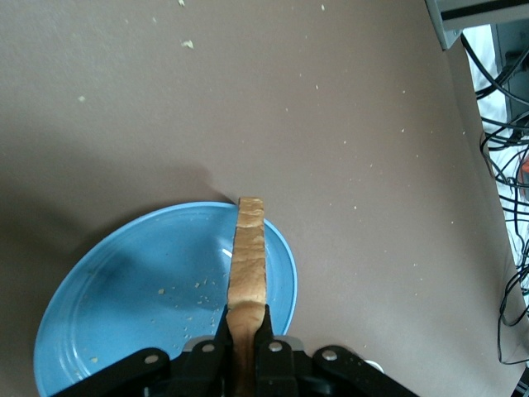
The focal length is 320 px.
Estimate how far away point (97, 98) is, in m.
0.195
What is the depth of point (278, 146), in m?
0.276
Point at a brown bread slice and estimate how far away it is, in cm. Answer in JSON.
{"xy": [248, 248], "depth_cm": 16.8}
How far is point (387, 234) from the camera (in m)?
0.396
